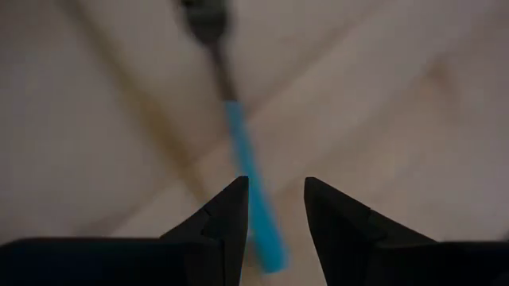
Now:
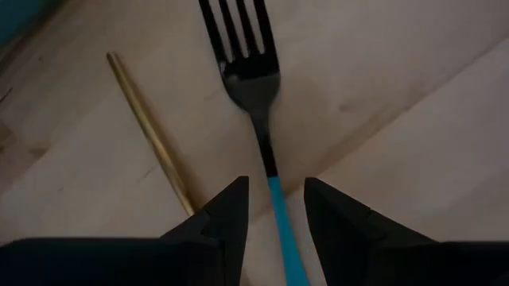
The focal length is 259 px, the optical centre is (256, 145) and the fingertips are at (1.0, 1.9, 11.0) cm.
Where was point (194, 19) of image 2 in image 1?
out of view
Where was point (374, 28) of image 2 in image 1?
out of view
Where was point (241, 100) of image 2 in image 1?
[198, 31]
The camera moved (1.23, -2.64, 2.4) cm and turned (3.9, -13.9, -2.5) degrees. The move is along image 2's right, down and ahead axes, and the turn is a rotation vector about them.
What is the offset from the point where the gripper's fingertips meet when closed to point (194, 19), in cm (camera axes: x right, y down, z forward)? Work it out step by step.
In image 1: out of view, so can't triangulate
Depth by eye ≈ 11.3 cm
Right of the camera = (x − centre x) × depth ÷ focal length = (194 − 256) × 11.3 ÷ 259 = -2.7 cm
Down from the camera = (y − centre y) × depth ÷ focal length = (19 − 145) × 11.3 ÷ 259 = -5.5 cm
From the fingertips = (right, down, depth) − fingertips = (-2.7, -5.5, 11.3) − (1.0, 1.9, 11.0) = (-3.7, -7.4, 0.3) cm
If I closed now, would that point be between the fingertips? no
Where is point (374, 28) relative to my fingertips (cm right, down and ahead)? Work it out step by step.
In image 1: out of view, so can't triangulate
Depth by eye ≈ 10.9 cm
Right of the camera = (x − centre x) × depth ÷ focal length = (374 − 256) × 10.9 ÷ 259 = 5.0 cm
Down from the camera = (y − centre y) × depth ÷ focal length = (28 − 145) × 10.9 ÷ 259 = -4.9 cm
From the fingertips = (right, down, depth) − fingertips = (5.0, -4.9, 10.9) − (1.0, 1.9, 11.0) = (4.0, -6.8, -0.1) cm
If I closed now, would that point be between the fingertips? no
